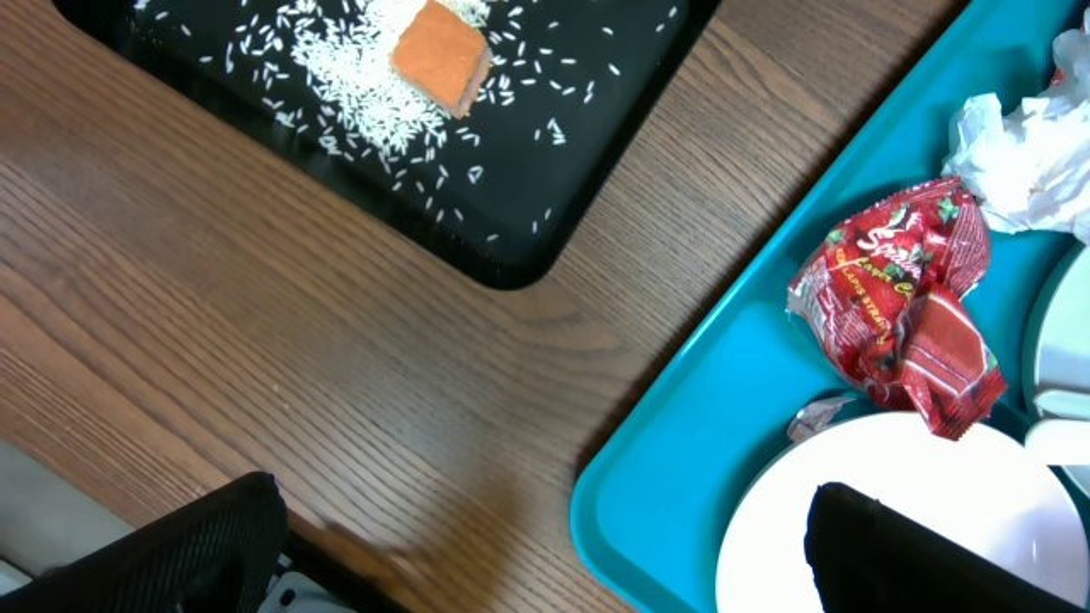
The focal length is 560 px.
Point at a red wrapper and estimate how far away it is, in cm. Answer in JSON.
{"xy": [883, 281], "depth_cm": 26.6}
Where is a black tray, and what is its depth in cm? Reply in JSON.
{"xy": [501, 232], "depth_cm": 29.1}
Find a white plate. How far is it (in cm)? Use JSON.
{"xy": [966, 486], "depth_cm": 29.0}
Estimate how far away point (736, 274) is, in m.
0.290
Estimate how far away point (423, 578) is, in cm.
32.3
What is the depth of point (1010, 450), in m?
0.271
